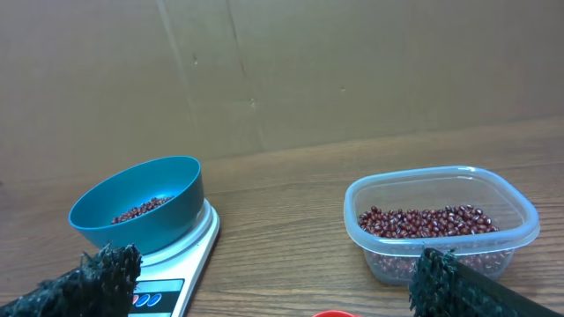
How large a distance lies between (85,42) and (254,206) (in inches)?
20.35

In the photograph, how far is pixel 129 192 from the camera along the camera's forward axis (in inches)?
17.13

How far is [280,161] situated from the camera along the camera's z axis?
0.599 meters

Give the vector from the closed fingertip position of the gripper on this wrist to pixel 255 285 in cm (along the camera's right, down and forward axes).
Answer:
(-2.7, 11.0, 22.8)

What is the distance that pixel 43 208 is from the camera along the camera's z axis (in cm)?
63.1

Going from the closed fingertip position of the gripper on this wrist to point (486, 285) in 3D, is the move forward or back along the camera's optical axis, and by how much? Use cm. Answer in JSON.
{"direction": "back", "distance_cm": 2.8}

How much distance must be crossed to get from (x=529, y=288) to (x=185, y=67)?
62.7 centimetres

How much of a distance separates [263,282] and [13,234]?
54.4cm

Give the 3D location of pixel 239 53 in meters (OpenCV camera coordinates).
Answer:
(-0.081, -0.210, 0.573)

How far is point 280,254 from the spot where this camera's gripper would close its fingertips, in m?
0.278

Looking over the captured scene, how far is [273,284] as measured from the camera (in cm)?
31.8

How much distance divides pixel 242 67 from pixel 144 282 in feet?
1.393

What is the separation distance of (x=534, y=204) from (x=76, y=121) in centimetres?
89.6

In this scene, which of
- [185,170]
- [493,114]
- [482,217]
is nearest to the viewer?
[482,217]

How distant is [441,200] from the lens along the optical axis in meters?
0.329

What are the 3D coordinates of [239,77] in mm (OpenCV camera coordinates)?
(-84, -166, 596)

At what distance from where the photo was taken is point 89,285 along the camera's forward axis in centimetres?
7.0

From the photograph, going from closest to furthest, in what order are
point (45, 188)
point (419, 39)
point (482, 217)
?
point (482, 217) → point (419, 39) → point (45, 188)

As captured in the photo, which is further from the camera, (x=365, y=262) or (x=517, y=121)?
(x=517, y=121)

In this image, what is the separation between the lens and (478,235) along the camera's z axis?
228 mm

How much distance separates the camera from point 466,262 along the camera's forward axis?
0.237 meters

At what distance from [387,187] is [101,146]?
0.696 meters

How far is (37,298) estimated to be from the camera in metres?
0.061

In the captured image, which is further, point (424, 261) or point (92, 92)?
point (92, 92)

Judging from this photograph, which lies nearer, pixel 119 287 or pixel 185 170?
pixel 119 287

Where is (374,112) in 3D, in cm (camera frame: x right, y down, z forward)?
(19.4, -9.3, 58.4)

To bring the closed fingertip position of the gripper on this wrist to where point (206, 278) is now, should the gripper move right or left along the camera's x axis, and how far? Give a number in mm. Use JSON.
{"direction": "left", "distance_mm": 88}
